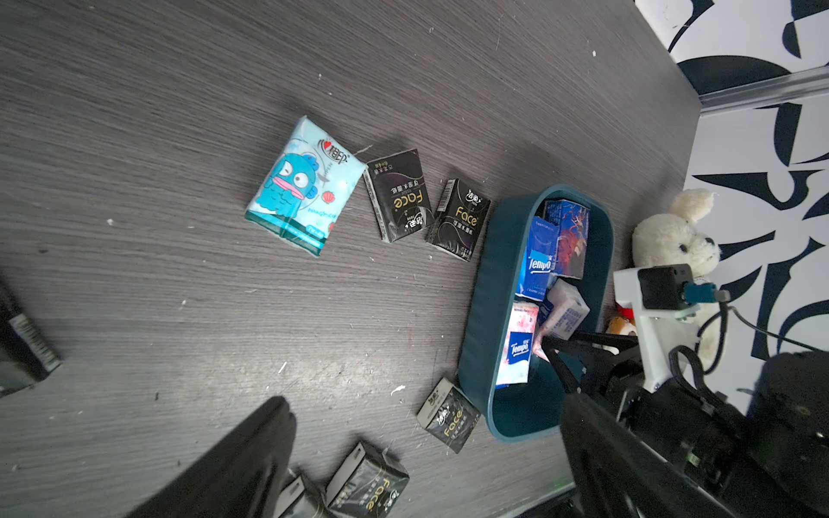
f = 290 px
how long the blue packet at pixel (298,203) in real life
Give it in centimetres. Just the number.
7
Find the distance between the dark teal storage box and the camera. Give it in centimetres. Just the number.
34
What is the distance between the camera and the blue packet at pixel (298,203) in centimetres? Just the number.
19
